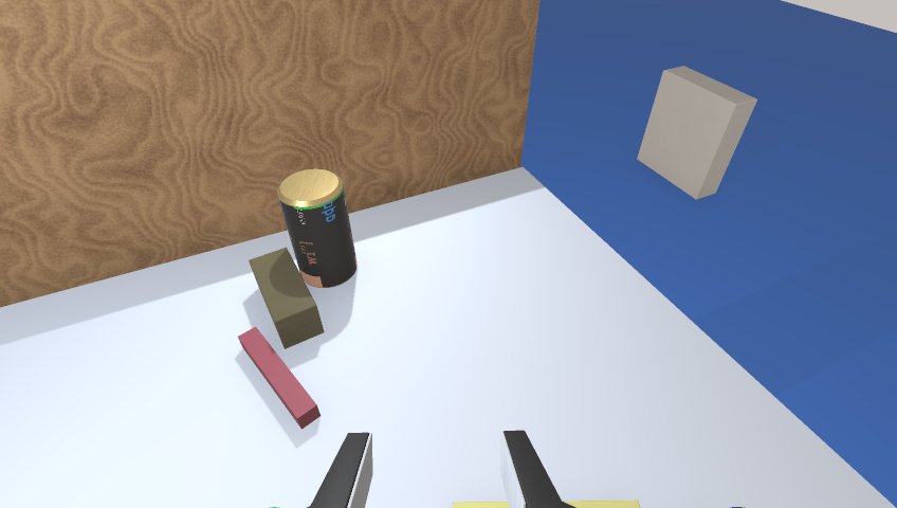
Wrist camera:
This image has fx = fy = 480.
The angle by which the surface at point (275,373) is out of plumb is 90 degrees.
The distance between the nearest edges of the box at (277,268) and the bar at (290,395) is 1.1cm.
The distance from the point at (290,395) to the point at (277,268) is 14.5cm.
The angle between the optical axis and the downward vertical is 48 degrees.
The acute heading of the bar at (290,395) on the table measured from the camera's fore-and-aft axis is 42 degrees.
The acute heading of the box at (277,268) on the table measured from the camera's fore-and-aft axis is 31 degrees.
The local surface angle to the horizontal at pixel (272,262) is 0 degrees.
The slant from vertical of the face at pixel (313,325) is 0 degrees.
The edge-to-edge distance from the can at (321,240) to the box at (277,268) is 0.5cm.
